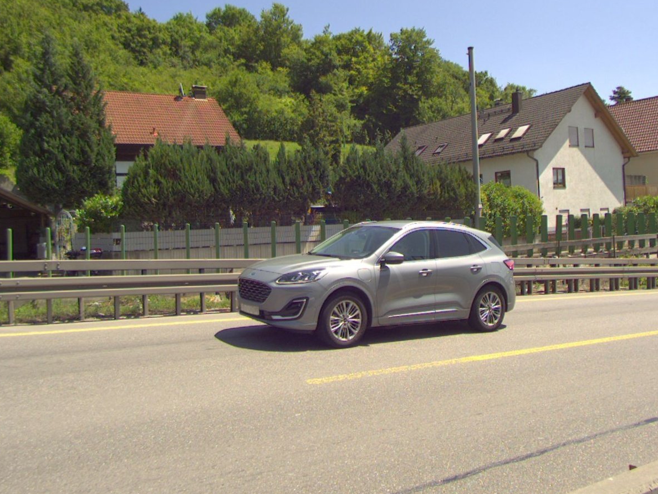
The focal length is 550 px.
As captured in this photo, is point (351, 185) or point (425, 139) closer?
point (351, 185)

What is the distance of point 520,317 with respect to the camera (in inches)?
352

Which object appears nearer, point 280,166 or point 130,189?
point 130,189

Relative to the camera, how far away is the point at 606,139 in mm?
41140

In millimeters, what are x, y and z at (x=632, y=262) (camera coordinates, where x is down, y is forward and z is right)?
(449, 16875, 9127)

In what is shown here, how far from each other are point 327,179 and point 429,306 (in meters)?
14.7

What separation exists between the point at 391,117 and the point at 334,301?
61608mm

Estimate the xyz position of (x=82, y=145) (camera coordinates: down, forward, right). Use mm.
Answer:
(-3867, 21069, -9758)

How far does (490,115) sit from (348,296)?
125ft

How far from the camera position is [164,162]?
18227 mm

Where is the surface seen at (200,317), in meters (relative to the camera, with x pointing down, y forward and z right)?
(1.07, 8.65, -2.04)

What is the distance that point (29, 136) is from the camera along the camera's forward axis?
2024 cm

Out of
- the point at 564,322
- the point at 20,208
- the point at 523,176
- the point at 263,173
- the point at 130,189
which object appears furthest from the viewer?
the point at 523,176

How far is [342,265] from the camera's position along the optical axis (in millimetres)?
7506

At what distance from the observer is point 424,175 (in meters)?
24.1

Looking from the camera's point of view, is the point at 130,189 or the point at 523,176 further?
the point at 523,176

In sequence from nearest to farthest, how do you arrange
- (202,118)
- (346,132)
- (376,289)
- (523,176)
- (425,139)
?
(376,289) → (202,118) → (523,176) → (425,139) → (346,132)

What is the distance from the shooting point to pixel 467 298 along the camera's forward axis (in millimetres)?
8297

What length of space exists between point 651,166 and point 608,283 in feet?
133

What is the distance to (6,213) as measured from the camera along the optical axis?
2618cm

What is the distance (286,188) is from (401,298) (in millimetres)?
13836

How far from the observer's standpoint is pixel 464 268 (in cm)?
822

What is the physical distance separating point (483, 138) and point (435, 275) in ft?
110
